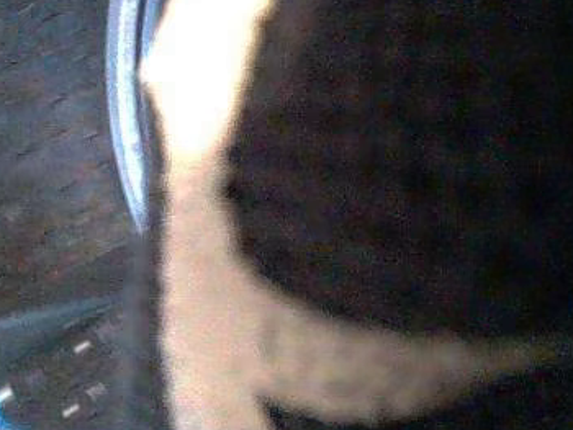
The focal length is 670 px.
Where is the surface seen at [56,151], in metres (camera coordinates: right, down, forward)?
(-0.142, -0.041, 0.426)

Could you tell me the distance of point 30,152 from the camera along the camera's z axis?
41.3 centimetres

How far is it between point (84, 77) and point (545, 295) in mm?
402

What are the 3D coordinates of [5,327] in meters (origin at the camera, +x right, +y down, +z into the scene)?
(-0.136, 0.054, 0.345)

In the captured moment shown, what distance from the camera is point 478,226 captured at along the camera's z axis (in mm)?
65

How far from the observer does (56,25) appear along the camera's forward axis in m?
0.398

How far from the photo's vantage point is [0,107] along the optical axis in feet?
1.280

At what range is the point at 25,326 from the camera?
14.10 inches

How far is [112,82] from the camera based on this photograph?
16.87 inches

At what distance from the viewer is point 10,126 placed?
40.0 centimetres

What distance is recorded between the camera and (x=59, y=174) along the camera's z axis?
43.1 centimetres

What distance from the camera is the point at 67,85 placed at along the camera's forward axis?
0.421 m

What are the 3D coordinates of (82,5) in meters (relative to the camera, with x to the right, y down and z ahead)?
(-0.122, -0.126, 0.402)
